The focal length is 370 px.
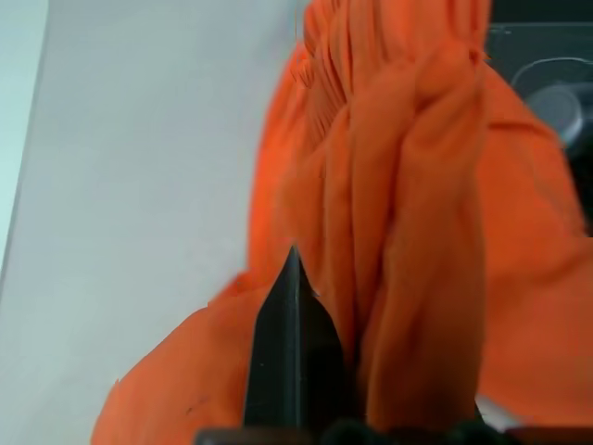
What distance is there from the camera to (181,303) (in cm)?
24.4

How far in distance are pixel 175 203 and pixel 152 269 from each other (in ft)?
0.17

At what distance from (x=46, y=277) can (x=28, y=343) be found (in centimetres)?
4.6

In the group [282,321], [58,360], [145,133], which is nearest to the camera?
[282,321]

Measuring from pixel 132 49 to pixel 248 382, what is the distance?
0.40 m

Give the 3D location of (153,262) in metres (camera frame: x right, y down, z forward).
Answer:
(-0.099, 0.029, 0.260)

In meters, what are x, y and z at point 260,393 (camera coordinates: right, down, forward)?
(-0.006, 0.030, 0.063)

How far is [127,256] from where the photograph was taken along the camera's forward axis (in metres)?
0.27

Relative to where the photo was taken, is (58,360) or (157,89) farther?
(157,89)

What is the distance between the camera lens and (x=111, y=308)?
0.25m

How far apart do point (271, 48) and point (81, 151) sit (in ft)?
0.63

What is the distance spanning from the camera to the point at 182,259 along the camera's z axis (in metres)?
0.26

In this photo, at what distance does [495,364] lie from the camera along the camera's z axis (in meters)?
0.15

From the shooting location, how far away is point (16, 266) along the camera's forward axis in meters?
0.28

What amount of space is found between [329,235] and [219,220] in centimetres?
20.5

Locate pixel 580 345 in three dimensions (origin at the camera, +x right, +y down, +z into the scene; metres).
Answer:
(0.119, 0.051, 0.149)

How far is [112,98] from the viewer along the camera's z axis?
34.1cm

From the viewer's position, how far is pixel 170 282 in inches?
9.90

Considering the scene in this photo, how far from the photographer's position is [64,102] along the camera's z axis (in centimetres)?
34.9

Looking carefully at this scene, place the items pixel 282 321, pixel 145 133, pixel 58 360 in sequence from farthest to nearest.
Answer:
1. pixel 145 133
2. pixel 58 360
3. pixel 282 321

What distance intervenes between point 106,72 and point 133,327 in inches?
10.22

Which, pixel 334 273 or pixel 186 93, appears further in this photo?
pixel 186 93

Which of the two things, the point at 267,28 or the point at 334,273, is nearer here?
the point at 334,273
